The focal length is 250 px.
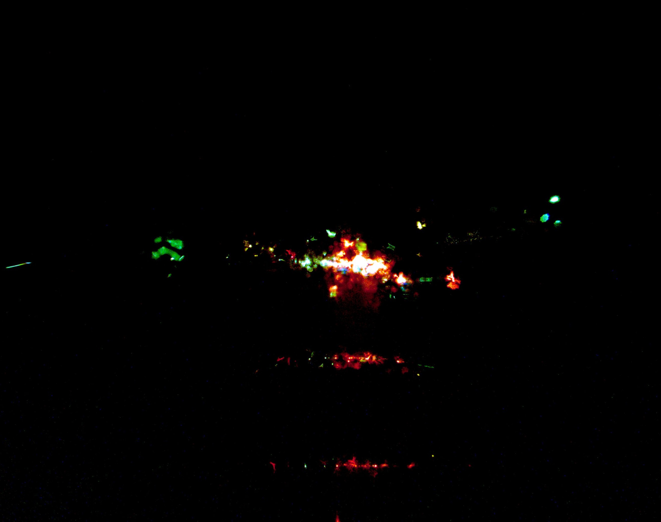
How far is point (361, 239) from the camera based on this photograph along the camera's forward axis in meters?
73.2

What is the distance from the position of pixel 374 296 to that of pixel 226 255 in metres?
48.1

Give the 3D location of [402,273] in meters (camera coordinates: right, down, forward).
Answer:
(1.85, 0.39, 6.85)

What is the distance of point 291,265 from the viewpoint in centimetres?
4297

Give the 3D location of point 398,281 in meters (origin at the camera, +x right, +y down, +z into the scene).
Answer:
(1.76, 0.59, 6.90)

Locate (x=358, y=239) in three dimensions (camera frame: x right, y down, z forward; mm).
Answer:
(6841, -5802, 73297)

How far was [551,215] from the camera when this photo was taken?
1341 cm

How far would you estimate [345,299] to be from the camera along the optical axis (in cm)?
941

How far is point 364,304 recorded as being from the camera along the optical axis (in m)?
8.50

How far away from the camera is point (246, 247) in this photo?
66.4m

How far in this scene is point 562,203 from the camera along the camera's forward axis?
1290 centimetres

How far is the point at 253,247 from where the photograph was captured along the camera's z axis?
2817 inches

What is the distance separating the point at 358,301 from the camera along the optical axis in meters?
8.93

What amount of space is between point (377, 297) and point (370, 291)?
186cm

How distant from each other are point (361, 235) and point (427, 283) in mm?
66981
